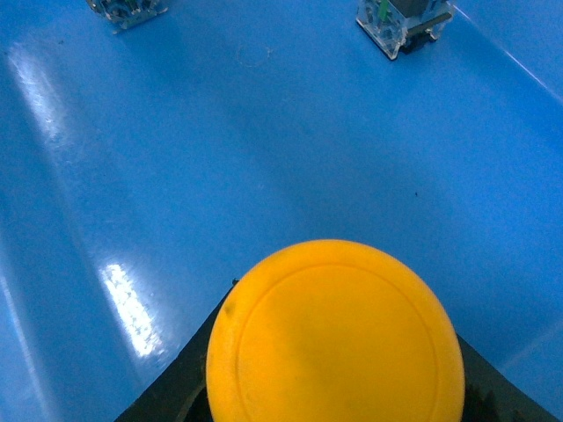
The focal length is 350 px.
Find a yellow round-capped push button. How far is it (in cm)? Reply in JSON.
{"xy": [331, 333], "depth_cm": 6.3}
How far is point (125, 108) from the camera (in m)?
0.160
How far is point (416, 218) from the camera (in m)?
0.138
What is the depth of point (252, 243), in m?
0.135
